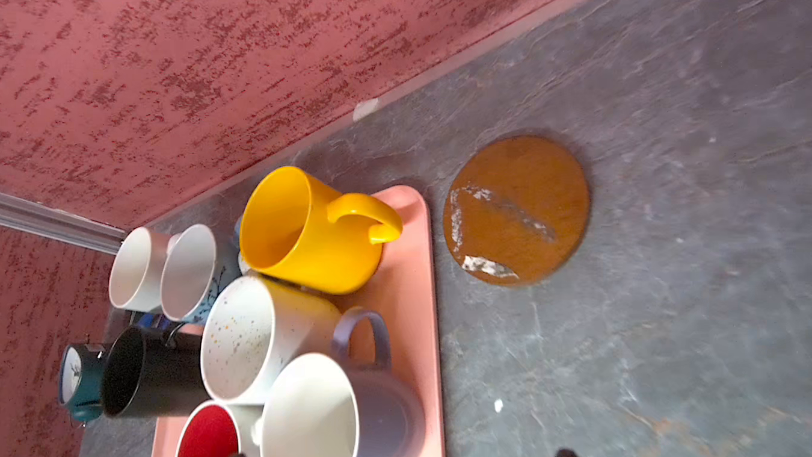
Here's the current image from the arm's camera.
How wide is the amber disc at (516,208) where the fingers would close on it? 108 millimeters
